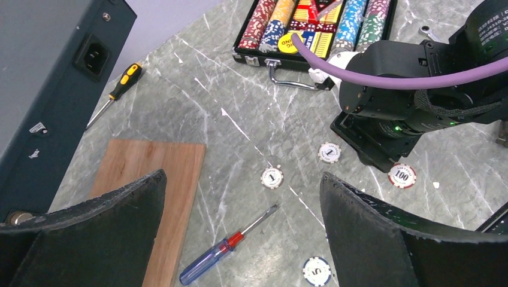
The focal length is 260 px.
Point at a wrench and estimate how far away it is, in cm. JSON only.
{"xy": [426, 31], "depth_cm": 49.2}
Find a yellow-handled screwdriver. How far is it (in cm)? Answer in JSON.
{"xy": [131, 75], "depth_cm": 59.9}
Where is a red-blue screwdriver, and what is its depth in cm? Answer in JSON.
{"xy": [215, 253], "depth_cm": 40.7}
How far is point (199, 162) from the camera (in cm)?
48.3
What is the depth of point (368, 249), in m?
0.085
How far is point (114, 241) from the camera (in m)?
0.093
